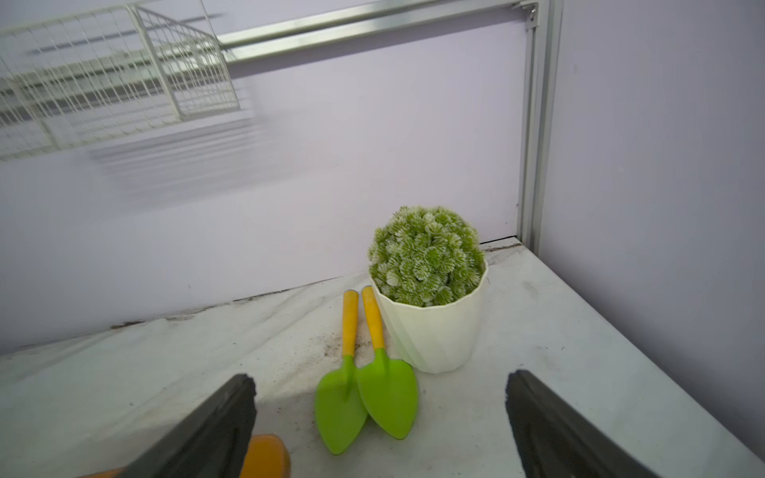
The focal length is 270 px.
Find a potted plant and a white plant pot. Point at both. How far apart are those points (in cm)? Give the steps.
Potted plant: at (428, 267), depth ~ 27.5 cm
White plant pot: at (434, 334), depth ~ 28.1 cm
Difference in the image plane ~ 6.6 cm
Depth difference = 28.1 - 27.5 = 0.6 cm
Distance = sqrt(difference in the image plane**2 + depth difference**2) = sqrt(6.6**2 + 0.6**2) = 6.6 cm
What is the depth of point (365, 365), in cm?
36.3
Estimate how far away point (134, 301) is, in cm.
51.9
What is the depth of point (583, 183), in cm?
38.6
